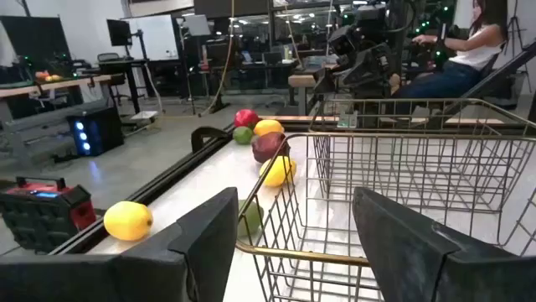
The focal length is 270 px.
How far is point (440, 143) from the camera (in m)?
0.590
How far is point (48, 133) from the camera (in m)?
3.084
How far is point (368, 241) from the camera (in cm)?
9.2
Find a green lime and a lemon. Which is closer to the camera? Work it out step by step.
Green lime: at (243, 133), depth ~ 69.8 cm
Lemon: at (127, 216), depth ~ 34.8 cm
Comparison: 34.8 < 69.8
Closer: lemon
